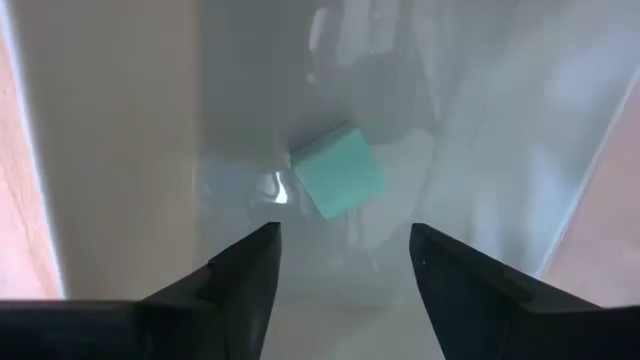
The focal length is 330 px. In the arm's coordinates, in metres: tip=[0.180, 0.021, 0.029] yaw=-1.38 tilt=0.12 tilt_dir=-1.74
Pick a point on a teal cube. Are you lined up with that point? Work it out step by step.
Teal cube: pixel (339, 170)
Spot straight below the gripper: (340, 206)
Error right in the image ≈ 0.000 m
Error up in the image ≈ 0.015 m
Image right, in the arm's axes = (cos(yaw), sin(yaw)) = (cos(-1.38), sin(-1.38)) = (0.190, -0.982)
Image up, in the arm's axes = (-sin(yaw), cos(yaw)) = (0.982, 0.190)
Move = error right × image right + error up × image up = 0.000 × (0.190, -0.982) + 0.015 × (0.982, 0.190) = (0.015, 0.003) m
Target = tip + move = (0.180, 0.021) + (0.015, 0.003) = (0.195, 0.024) m
Length of the move = √(0.015² + 0.003²) = 0.015 m
Lined up (within 0.02 m)? 0.015 < 0.02, so yes
